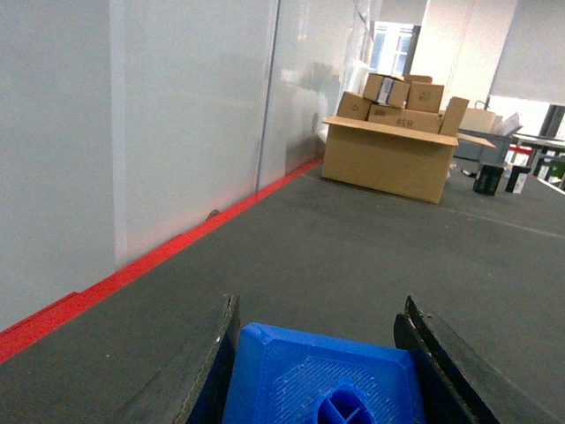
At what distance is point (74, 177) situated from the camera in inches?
20.59

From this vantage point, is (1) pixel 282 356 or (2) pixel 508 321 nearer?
(1) pixel 282 356

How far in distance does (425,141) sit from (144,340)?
1145mm

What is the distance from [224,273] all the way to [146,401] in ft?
1.98

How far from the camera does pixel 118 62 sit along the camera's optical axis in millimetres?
541

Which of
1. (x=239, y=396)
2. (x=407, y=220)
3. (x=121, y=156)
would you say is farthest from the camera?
(x=407, y=220)

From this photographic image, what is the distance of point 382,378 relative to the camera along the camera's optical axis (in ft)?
0.24

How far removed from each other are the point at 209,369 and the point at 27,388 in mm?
429

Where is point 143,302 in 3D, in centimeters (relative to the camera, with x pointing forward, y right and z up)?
(54.0, -22.1, -12.7)

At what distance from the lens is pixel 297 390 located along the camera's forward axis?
0.224ft

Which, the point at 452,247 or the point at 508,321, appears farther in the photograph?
the point at 452,247

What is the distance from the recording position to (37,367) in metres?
0.40

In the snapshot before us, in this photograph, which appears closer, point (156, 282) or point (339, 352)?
point (339, 352)

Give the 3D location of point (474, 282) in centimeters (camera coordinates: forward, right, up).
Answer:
(75.9, 40.3, -13.6)

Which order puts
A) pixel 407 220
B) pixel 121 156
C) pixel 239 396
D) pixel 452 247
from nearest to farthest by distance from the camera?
1. pixel 239 396
2. pixel 121 156
3. pixel 452 247
4. pixel 407 220

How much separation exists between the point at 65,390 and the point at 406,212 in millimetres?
1034

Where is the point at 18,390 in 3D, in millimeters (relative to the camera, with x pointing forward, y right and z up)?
(371, -282, -181)

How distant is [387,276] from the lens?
728 mm

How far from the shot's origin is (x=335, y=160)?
141.0 centimetres

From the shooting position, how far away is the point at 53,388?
1.242 ft

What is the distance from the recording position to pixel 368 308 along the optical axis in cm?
60.7

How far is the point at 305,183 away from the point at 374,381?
1296mm

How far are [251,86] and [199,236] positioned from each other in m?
0.46
